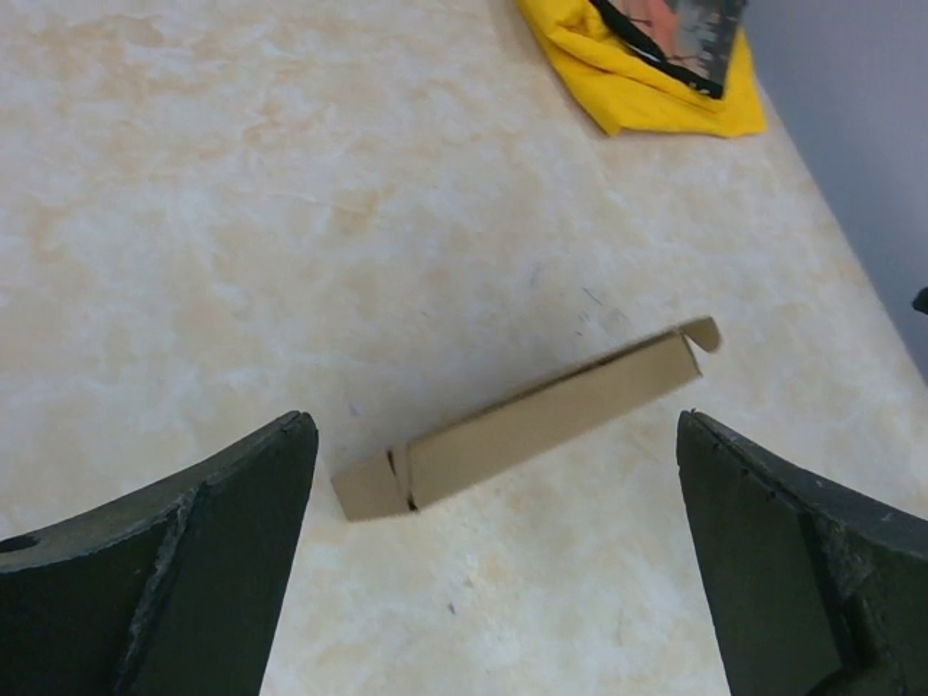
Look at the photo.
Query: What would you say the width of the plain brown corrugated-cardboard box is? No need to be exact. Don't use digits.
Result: three centimetres
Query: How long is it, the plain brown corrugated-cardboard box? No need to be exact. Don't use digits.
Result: twenty-five centimetres
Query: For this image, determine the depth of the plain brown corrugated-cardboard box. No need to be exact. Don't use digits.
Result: thirty-one centimetres
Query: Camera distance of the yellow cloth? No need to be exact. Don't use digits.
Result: fifty-eight centimetres
